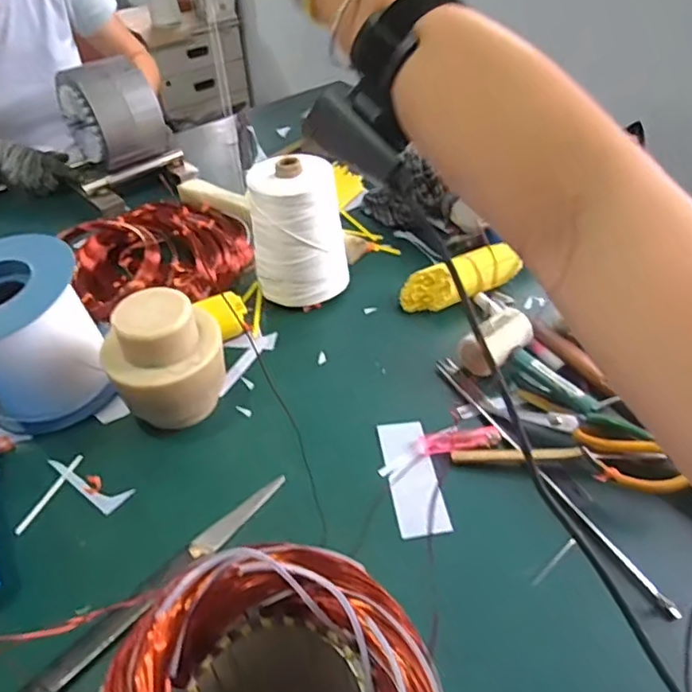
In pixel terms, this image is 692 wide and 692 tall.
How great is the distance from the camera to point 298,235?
654 millimetres

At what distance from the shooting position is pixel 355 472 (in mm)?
546

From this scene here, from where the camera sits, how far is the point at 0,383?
0.577 metres

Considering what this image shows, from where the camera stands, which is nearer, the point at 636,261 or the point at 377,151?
the point at 636,261

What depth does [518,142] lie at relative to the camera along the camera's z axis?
26.1cm

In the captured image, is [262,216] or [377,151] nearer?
[377,151]

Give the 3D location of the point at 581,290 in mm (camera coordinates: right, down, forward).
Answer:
(103, -25, 252)

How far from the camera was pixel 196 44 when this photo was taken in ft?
8.021

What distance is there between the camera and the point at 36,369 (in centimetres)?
57.5

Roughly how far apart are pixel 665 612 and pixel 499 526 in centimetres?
13.3

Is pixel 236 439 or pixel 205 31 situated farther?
pixel 205 31

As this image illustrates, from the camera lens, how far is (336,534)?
1.636 ft

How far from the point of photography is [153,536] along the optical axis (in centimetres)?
51.0

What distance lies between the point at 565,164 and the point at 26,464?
1.787ft

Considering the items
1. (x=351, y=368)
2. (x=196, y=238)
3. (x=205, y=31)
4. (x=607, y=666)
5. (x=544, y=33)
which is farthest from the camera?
(x=205, y=31)

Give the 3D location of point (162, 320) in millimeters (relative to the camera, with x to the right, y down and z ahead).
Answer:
(-170, -24, 527)

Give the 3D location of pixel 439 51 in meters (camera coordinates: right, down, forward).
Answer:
(0.047, -0.148, 0.283)

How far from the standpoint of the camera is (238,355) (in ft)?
2.151

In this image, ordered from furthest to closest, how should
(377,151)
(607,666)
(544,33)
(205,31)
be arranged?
(205,31)
(544,33)
(607,666)
(377,151)

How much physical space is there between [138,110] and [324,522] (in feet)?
2.362

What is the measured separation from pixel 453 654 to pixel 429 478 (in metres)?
0.146

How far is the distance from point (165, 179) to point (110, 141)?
119 millimetres

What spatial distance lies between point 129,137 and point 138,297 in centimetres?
47.7
